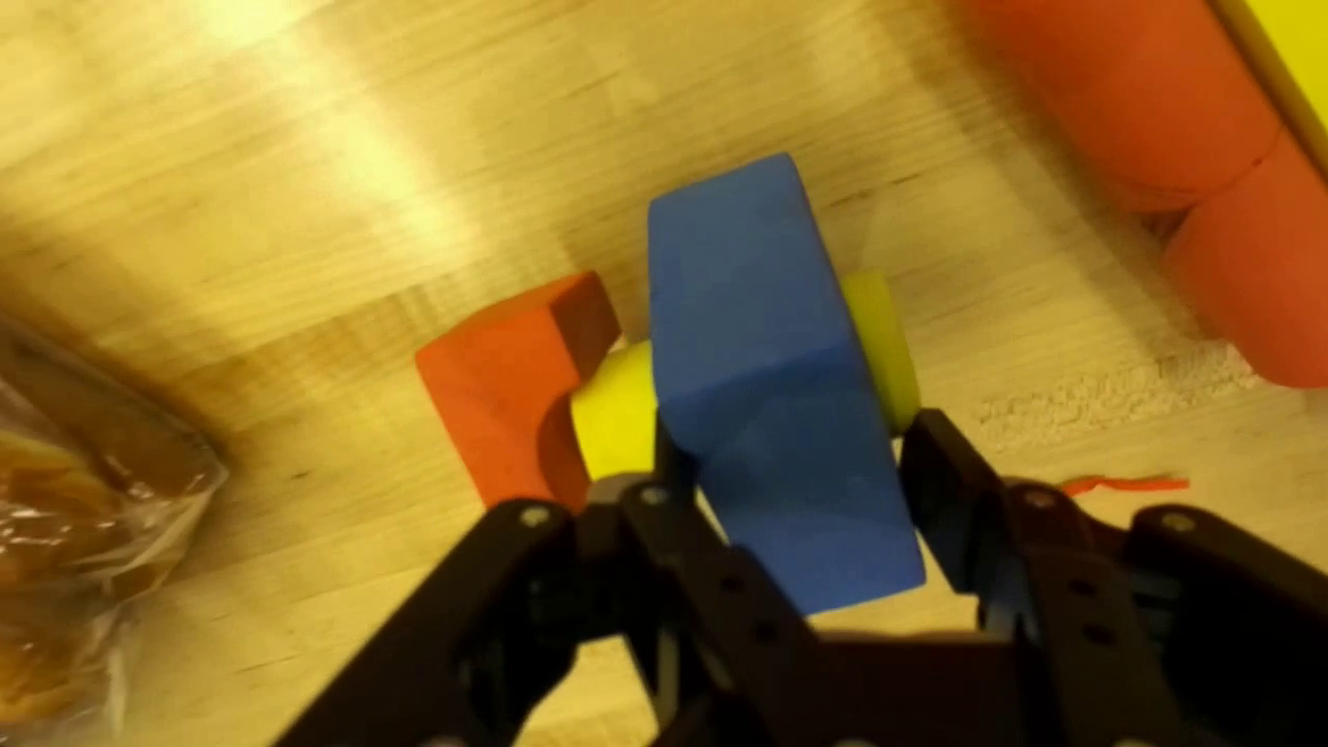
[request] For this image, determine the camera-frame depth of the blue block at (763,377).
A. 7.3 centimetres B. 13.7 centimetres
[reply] B
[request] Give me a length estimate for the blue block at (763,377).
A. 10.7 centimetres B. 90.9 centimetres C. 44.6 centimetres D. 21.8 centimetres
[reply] A
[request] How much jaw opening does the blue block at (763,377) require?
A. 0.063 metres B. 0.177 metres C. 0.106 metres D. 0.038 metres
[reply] D
